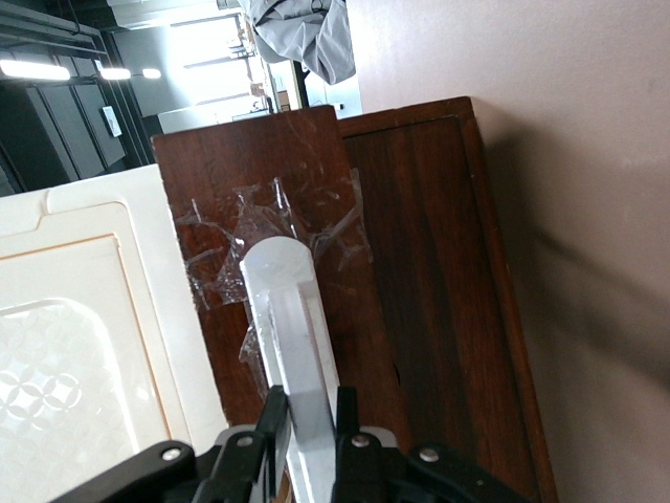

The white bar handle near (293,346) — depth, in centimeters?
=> approximately 15.0 cm
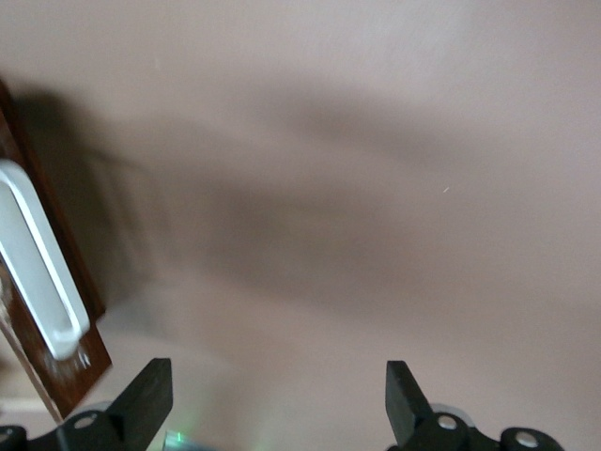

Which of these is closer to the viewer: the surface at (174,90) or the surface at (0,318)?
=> the surface at (0,318)
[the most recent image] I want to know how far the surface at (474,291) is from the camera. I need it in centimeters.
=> approximately 44.2 cm
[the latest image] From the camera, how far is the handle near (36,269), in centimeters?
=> approximately 34.3 cm
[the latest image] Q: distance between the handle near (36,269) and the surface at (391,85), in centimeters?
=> approximately 38.4 cm
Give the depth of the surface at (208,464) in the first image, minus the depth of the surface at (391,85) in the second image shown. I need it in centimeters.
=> -24.5 cm
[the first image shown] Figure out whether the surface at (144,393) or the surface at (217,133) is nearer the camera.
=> the surface at (217,133)
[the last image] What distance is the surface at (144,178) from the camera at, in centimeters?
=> approximately 45.2 cm
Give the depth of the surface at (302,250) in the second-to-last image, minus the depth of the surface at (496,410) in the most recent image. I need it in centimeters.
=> -35.6 cm
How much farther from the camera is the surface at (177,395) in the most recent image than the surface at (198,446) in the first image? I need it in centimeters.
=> 36.4 cm
